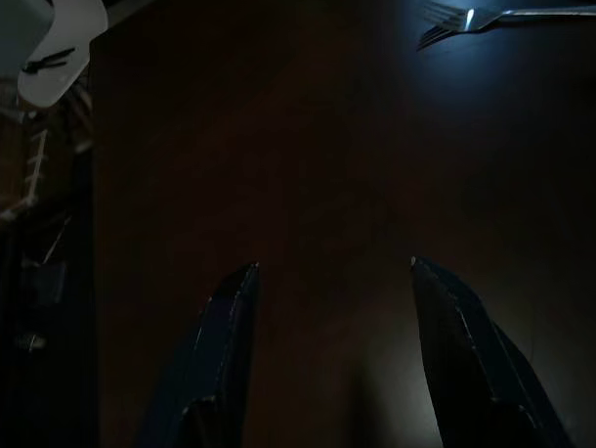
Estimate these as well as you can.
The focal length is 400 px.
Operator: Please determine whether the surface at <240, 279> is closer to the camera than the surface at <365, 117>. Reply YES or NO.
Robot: YES
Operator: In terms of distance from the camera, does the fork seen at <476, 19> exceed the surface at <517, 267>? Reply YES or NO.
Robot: YES
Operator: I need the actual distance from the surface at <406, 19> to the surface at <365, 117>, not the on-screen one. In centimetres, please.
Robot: About 9.5cm
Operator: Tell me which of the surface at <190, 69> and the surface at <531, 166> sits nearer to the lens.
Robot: The surface at <531, 166>
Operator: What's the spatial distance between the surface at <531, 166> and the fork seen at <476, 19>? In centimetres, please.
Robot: About 12.9cm
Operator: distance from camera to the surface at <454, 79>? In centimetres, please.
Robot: About 24.6cm
